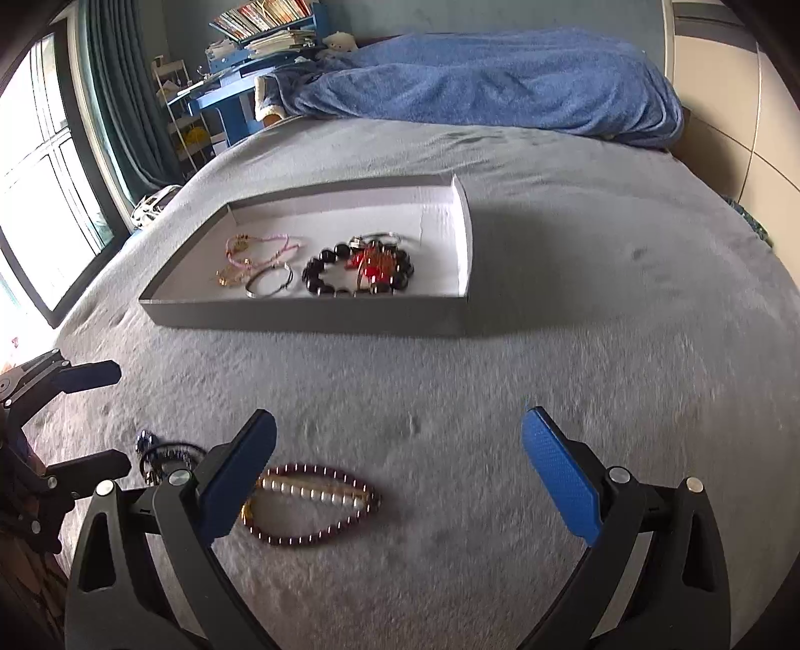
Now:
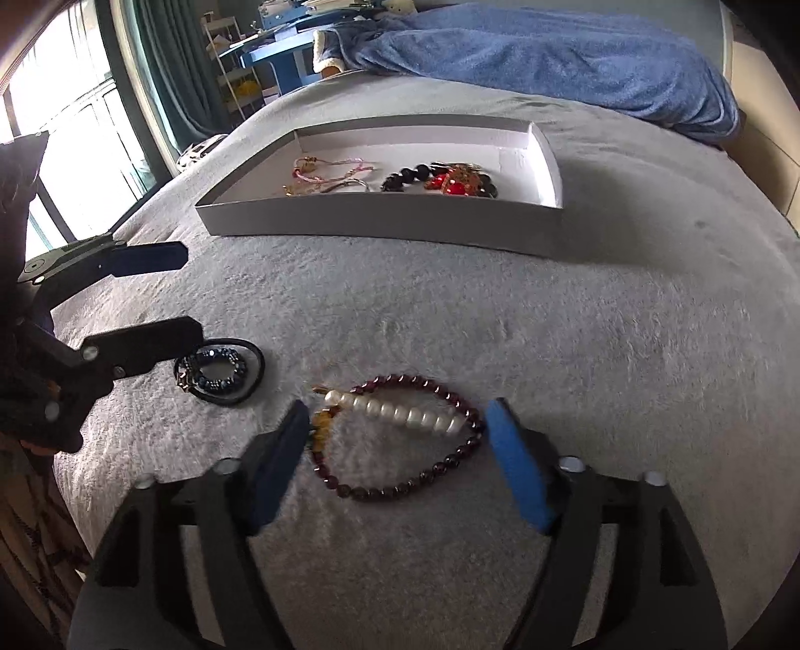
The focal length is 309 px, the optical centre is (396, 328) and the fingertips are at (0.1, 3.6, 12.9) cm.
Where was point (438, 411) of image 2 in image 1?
[344, 492]
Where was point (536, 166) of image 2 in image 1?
[457, 226]
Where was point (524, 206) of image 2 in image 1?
[429, 298]
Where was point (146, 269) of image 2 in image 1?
[90, 386]
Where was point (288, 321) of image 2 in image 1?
[226, 424]
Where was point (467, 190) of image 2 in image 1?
[382, 270]
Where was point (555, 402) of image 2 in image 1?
[460, 490]
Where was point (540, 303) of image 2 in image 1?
[449, 392]
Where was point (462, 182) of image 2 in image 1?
[377, 264]
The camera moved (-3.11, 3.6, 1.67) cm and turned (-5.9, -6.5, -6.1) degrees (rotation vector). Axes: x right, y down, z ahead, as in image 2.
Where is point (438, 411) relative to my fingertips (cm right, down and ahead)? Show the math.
Same point in image 1: (344, 492)
Lens distortion: too large to triangulate
Depth by eye ≈ 12.5 cm
Right of the camera = (x - centre x) × depth / focal length = (438 - 396) × 12.5 / 309 = 1.7 cm
Down from the camera = (y - centre y) × depth / focal length = (411 - 328) × 12.5 / 309 = 3.4 cm
From the fingertips = (right, down, depth) - fingertips = (1.7, 3.4, 12.5) - (0.1, 3.6, 12.9) = (1.6, -0.2, -0.4) cm
Between the fingers? yes
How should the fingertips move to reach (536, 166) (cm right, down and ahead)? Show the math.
Same point in image 1: (457, 226)
Lens distortion: too large to triangulate
Depth by eye ≈ 23.1 cm
Right of the camera ≈ 12.7 cm
Down from the camera ≈ -14.8 cm
From the fingertips = (right, down, depth) - fingertips = (12.7, -14.8, 23.1) - (0.1, 3.6, 12.9) = (12.6, -18.4, 10.2) cm
Between the fingers? no
